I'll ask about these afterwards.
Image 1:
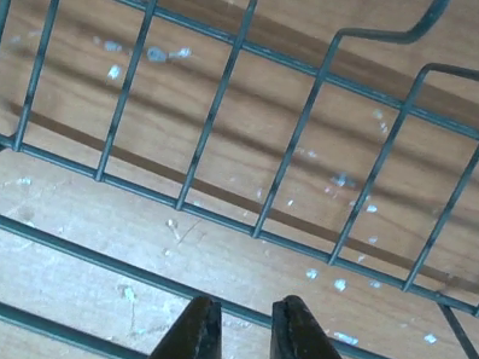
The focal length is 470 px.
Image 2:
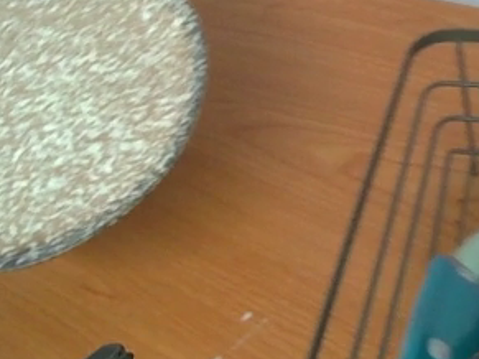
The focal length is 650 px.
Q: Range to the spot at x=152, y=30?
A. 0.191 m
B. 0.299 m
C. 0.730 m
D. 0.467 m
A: D.
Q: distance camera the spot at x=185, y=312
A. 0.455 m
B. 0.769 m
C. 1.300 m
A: A.
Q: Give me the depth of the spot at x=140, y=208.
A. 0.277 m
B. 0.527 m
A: B.
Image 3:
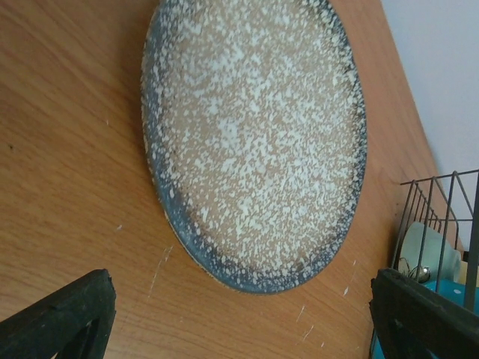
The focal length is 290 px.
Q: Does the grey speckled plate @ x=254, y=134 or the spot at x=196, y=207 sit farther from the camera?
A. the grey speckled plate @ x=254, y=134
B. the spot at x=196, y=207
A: A.
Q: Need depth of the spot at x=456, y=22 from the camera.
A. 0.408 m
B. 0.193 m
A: A.
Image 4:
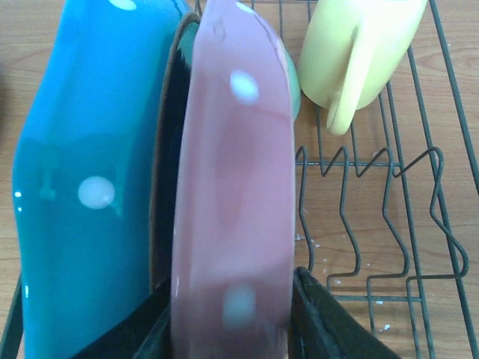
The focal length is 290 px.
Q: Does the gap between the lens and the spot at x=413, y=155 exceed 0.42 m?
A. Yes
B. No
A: B.
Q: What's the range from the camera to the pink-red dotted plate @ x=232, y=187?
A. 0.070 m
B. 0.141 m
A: A.
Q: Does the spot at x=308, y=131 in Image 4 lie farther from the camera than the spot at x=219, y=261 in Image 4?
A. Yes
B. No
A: A.
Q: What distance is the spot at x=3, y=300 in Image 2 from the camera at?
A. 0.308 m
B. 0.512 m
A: B.
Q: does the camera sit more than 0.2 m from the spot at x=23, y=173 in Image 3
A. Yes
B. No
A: B.
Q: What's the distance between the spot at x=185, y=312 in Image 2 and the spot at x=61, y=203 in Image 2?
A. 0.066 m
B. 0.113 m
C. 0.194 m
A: B.
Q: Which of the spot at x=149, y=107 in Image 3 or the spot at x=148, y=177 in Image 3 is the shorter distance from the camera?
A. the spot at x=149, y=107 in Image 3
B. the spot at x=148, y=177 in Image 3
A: A.
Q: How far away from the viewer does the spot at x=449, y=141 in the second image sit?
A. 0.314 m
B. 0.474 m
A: B.
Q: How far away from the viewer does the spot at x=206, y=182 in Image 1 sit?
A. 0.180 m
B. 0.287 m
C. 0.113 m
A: A.
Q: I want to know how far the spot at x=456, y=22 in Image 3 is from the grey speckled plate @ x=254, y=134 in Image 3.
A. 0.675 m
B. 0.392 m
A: B.
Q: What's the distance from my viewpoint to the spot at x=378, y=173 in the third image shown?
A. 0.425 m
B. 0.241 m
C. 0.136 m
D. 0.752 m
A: A.
